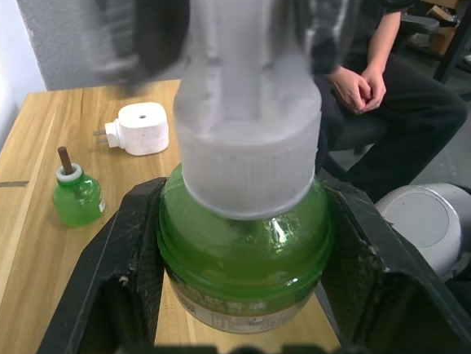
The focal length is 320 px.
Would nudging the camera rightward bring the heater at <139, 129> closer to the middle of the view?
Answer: no
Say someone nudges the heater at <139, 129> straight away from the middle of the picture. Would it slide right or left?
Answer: left
